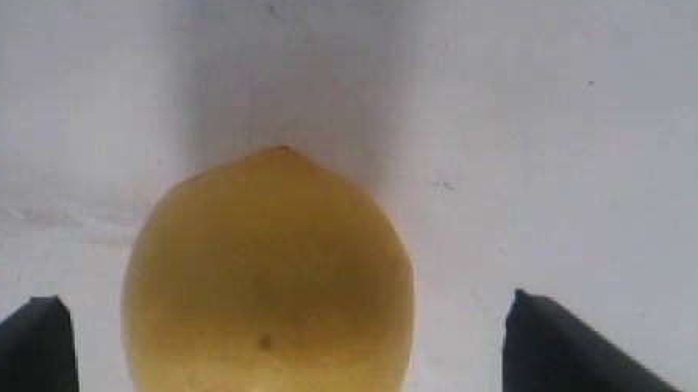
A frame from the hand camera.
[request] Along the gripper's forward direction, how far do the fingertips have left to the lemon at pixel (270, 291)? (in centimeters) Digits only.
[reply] 0.6
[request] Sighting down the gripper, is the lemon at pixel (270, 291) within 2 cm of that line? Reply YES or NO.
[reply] YES
